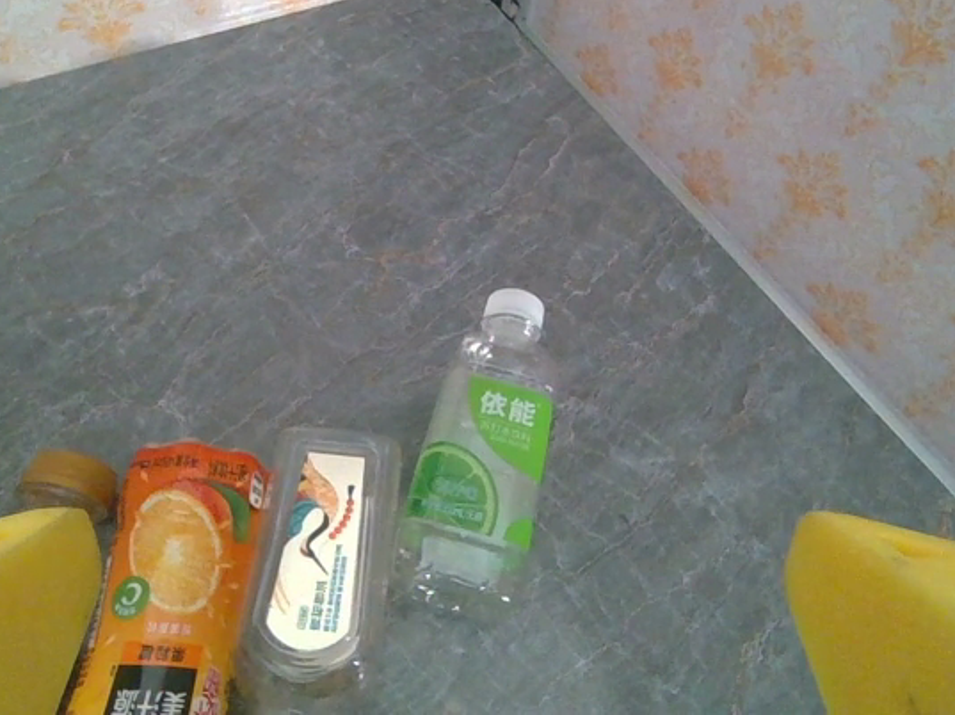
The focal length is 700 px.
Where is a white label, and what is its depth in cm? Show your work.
Pixel: (312, 603)
Edge pixels: (304, 649), (332, 453)
Apparent size = sqrt((332 - 304)^2 + (649 - 453)^2) = 198 px
Real size ≈ 7.6 cm
Depth = focal length * real size / apparent size = 700 * 7.6 / 198 = 26.9 cm
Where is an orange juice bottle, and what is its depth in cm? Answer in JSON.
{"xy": [169, 612], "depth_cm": 26.4}
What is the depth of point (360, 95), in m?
0.524
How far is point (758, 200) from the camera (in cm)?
50.2
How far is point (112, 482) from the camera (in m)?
0.323
